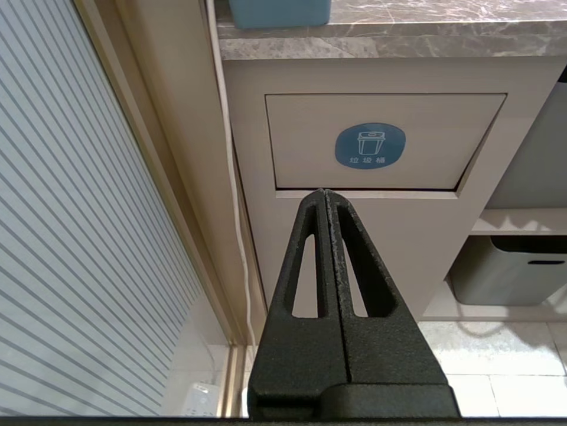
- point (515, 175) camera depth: 0.670m
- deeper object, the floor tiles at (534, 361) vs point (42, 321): the floor tiles at (534, 361)
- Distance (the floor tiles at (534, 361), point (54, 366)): 1.127m
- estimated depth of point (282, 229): 0.727m
